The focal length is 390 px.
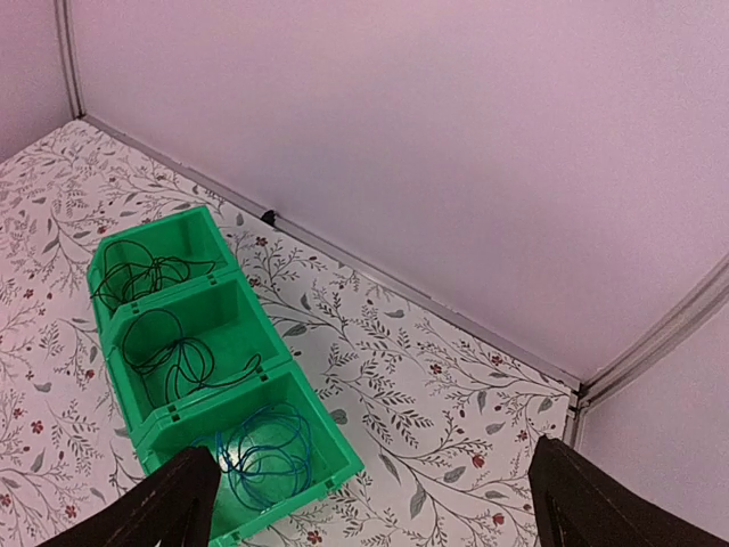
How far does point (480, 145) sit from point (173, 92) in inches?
19.52

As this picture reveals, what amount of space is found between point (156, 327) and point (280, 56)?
35.2 cm

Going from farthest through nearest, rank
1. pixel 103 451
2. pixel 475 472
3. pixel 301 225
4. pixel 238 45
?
pixel 301 225 → pixel 238 45 → pixel 475 472 → pixel 103 451

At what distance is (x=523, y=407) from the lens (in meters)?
0.456

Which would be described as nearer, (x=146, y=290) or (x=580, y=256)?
(x=580, y=256)

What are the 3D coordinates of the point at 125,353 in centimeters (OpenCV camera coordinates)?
(-26.1, 9.0, 36.0)

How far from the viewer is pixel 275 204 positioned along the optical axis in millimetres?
601

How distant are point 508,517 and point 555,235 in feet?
1.075

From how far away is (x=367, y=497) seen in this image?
1.153 feet

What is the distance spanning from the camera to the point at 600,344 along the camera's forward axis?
46.7 centimetres

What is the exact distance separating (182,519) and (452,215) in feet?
1.427

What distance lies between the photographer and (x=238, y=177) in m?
0.603

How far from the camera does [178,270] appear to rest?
477 millimetres

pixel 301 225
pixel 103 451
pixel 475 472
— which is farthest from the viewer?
pixel 301 225

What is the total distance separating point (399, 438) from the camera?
0.402m

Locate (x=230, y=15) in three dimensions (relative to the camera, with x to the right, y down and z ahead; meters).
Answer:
(-0.178, -0.335, 0.412)

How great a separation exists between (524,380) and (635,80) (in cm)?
39.1

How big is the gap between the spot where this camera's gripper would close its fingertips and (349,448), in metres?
0.238

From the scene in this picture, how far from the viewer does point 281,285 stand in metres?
0.506

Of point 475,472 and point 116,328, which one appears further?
point 475,472

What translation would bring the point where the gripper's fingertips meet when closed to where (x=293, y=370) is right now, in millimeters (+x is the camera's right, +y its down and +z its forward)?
(-69, 40, 252)

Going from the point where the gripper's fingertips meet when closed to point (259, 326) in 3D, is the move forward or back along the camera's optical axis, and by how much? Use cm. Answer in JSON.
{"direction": "forward", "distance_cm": 28.5}

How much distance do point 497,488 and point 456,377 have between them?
149 millimetres

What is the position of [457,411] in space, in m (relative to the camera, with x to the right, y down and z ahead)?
(0.109, 0.169, 0.437)

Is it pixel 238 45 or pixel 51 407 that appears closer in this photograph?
pixel 51 407

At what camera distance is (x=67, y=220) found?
48.9 cm

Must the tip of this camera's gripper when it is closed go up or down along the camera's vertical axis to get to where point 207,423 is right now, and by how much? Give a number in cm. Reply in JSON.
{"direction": "down", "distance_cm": 8.9}
